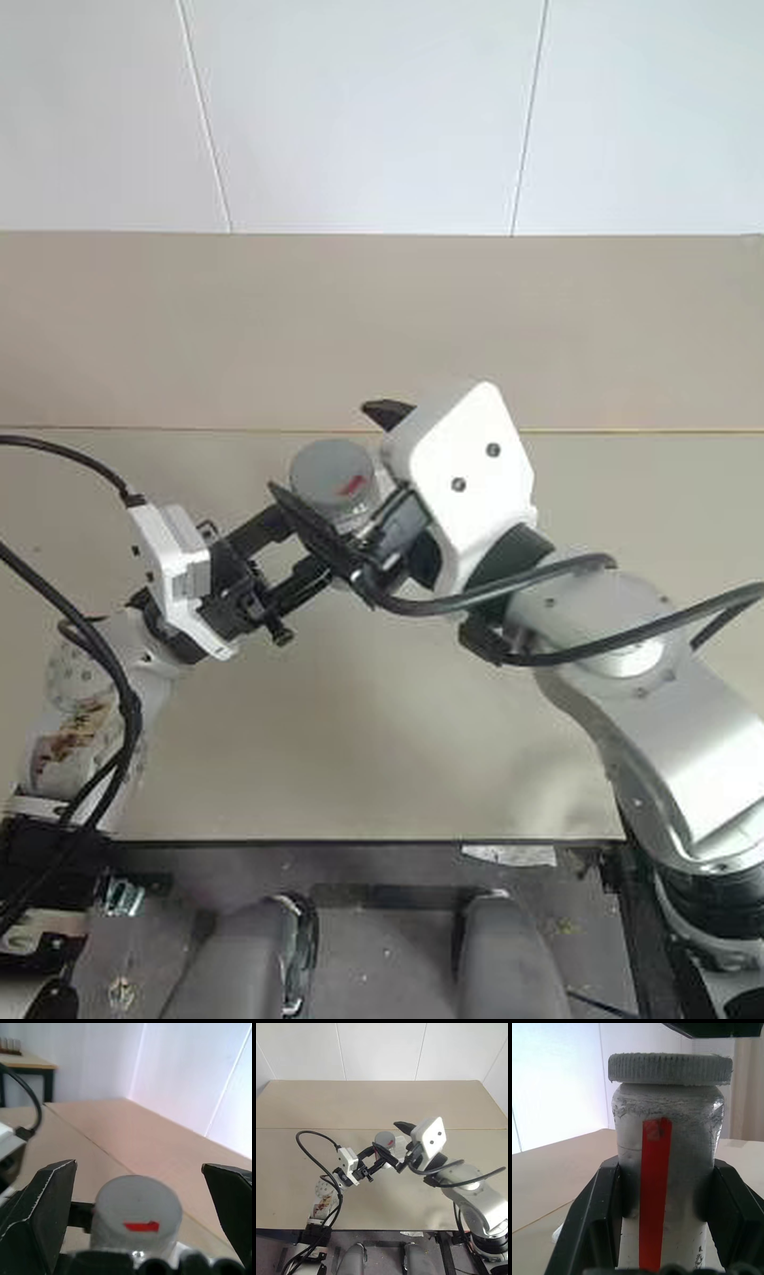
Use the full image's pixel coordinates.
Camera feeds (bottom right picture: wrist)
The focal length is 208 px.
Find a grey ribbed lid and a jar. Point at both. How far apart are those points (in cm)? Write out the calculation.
Grey ribbed lid: at (670, 1067), depth ~ 6.3 cm
Jar: at (669, 1122), depth ~ 6.6 cm
Gap in the image plane ~ 1.7 cm
Depth gap = 6.6 - 6.3 = 0.3 cm
Total distance = sqrt(gap in the image plane**2 + depth gap**2) = sqrt(1.7**2 + 0.3**2) = 1.7 cm
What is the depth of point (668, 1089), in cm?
6.7
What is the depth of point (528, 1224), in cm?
28.9
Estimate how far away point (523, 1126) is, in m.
0.680
